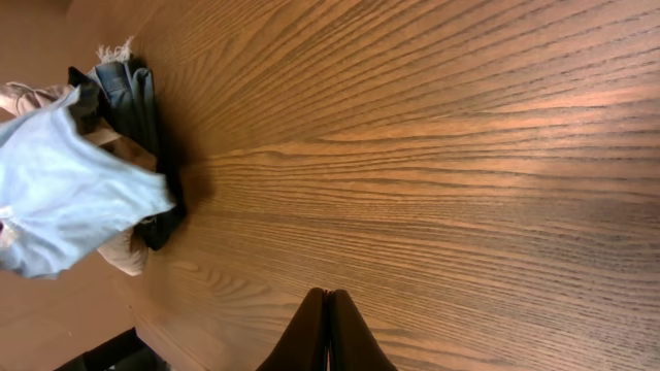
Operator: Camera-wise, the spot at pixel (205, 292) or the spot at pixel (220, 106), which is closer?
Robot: The spot at pixel (220, 106).
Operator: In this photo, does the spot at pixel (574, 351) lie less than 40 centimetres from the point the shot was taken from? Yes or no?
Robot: Yes.
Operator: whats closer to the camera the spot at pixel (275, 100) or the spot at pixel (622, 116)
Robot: The spot at pixel (622, 116).
